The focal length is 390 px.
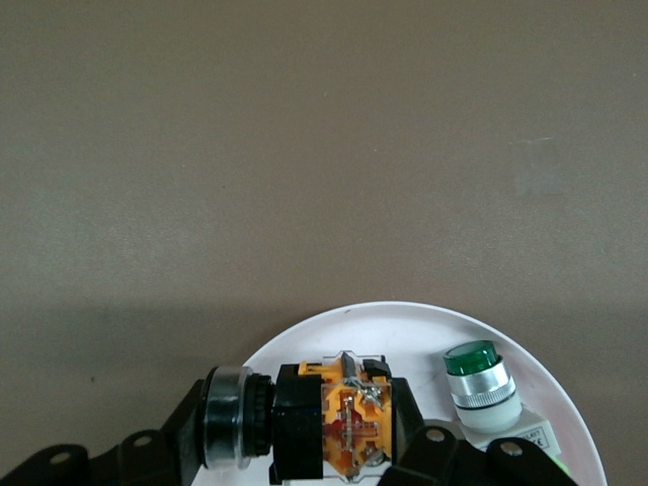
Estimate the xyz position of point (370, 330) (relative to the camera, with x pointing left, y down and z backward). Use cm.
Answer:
(-2.1, 4.0, -19.1)

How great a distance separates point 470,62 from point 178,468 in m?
0.22

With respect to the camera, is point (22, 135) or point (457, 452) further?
point (22, 135)

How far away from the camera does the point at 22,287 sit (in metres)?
0.21

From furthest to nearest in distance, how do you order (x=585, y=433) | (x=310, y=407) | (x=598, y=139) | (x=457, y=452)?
1. (x=598, y=139)
2. (x=585, y=433)
3. (x=310, y=407)
4. (x=457, y=452)

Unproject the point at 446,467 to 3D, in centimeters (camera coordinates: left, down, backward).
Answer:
(-3.0, 5.5, -9.7)

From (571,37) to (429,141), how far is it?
9.2 centimetres

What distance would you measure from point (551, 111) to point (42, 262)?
278mm

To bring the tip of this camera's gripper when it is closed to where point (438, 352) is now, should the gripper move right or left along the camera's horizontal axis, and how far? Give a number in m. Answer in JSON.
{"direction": "right", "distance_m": 0.065}

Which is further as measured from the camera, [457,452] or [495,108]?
[495,108]

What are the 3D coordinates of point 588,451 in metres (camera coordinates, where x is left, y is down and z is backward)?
(-0.114, 0.088, -0.169)

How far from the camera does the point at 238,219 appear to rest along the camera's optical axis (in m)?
0.20

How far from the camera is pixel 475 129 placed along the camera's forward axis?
202 millimetres

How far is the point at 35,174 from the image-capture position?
210 mm

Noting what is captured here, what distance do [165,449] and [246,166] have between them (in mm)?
139

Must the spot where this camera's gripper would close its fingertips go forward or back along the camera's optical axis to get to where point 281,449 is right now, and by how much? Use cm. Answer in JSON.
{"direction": "back", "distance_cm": 3.7}

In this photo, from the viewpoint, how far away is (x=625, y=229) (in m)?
0.19

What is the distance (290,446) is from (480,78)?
194mm

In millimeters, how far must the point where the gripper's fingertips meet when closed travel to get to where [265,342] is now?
42

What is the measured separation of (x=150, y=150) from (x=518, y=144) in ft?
0.63

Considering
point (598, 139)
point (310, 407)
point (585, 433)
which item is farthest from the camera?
point (598, 139)

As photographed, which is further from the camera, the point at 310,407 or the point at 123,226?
the point at 123,226

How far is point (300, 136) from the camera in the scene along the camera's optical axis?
0.675 feet

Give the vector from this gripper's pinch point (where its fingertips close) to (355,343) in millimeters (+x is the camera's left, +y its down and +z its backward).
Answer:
(-24, -15, -28)

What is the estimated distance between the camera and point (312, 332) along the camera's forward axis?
187mm

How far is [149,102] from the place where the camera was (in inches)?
8.30

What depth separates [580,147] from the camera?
199 mm
